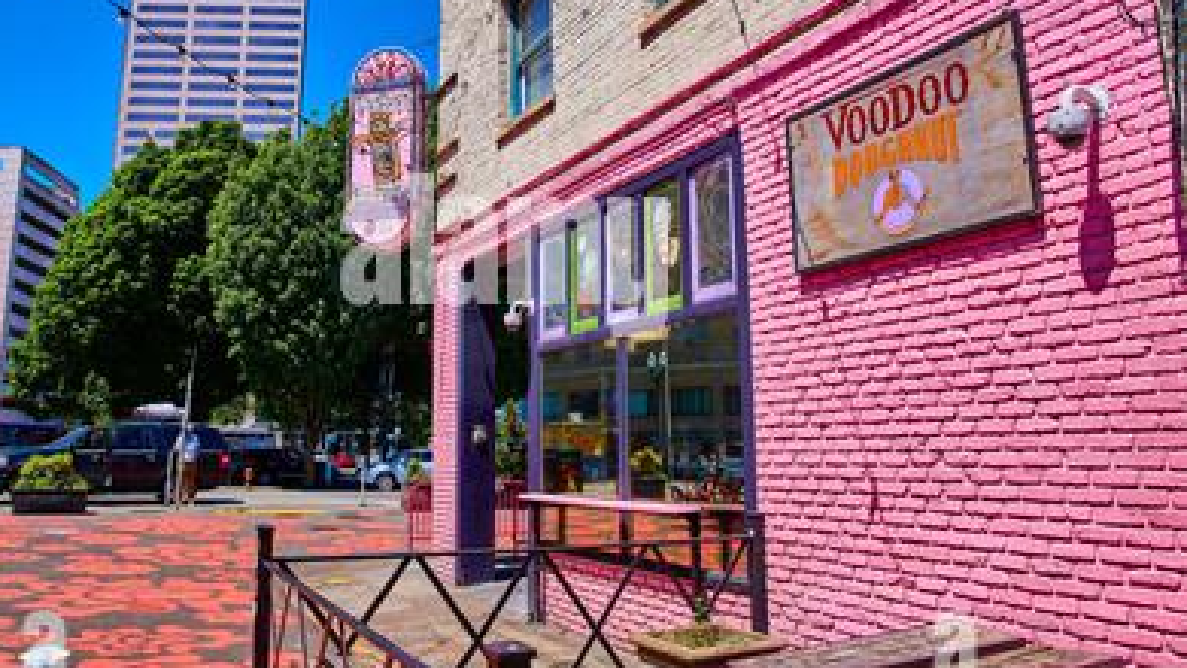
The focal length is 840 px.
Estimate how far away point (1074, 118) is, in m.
3.61
